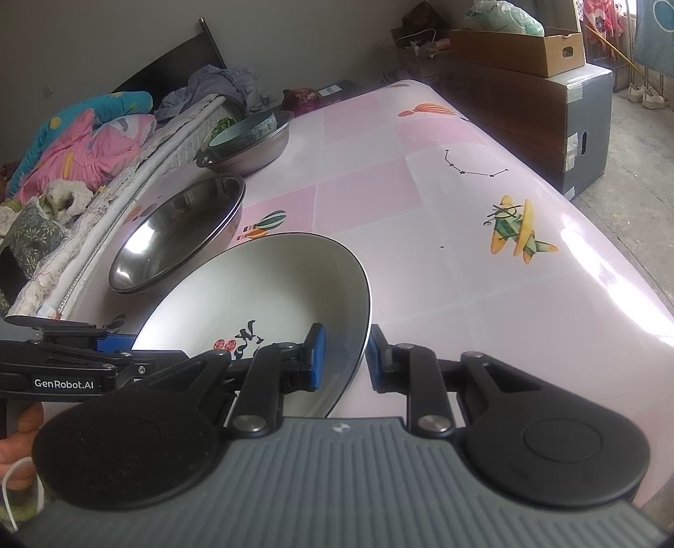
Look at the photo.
For this image, is the camera closer to the surface at (284,29) or not, when compared with the surface at (563,209)?

No

Identify whichever of the surface at (143,67) and the surface at (408,500) lies farther from the camera.

The surface at (143,67)

What's the z-distance of the surface at (437,350) from the camera?

0.168 m

How far is the surface at (440,279) from me, looking through this camera?

0.202 m

I'd like the distance from the camera to the surface at (373,81).

1.797 m

Q: distance between the surface at (563,209) and the surface at (284,29)?

1.962 m

For the log: distance between the surface at (408,500) and the surface at (143,67)?

2.405 m

